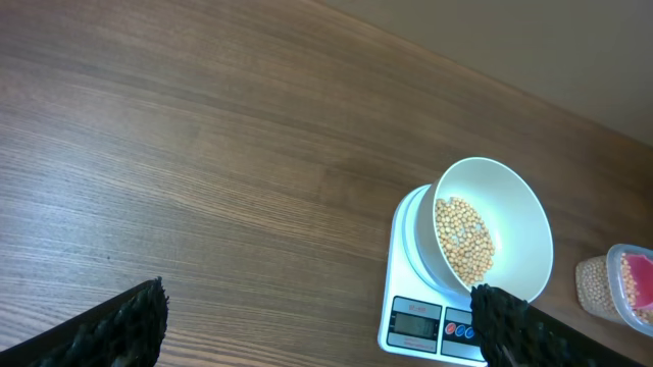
Input: how far to strafe and how far to raise or lower to aim at the small white scale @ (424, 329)
Use millimeters. Just the number. Use signs: + is left and up.
Output: [-114, -252]
Input: does the gripper need to shift left to line up with the bowl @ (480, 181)
Output: no
Input: What distance separates the bowl from the camera? Use millimeters. Just the number.
Output: 417
